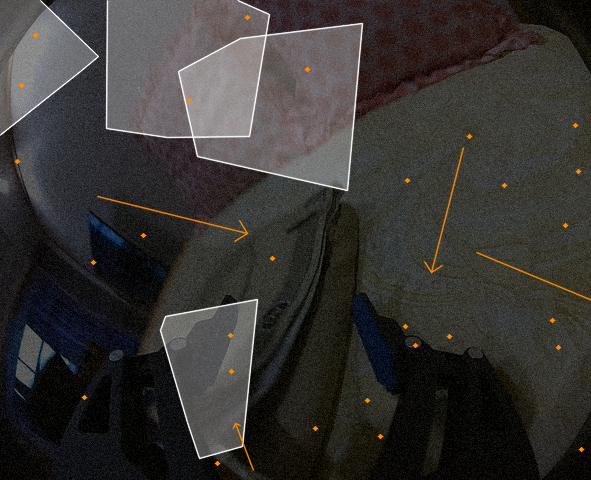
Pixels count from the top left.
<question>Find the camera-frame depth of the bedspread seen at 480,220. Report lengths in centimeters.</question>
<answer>9.9 centimeters.</answer>
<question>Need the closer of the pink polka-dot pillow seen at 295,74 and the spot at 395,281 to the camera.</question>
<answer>The spot at 395,281 is nearer the lens.</answer>
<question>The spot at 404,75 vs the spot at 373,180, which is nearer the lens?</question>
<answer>The spot at 373,180 is nearer the lens.</answer>
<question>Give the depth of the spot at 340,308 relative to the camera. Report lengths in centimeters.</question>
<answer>It's 13.1 centimeters away.</answer>
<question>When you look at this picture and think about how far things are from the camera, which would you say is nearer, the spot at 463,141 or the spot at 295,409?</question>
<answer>That would be the spot at 295,409.</answer>
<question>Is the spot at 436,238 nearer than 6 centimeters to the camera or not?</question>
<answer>no</answer>
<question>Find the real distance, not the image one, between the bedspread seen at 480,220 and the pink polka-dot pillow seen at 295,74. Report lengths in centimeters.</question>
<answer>Around 41.3 centimeters, point to point.</answer>
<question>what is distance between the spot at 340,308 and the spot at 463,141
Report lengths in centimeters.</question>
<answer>16.1 centimeters or so.</answer>
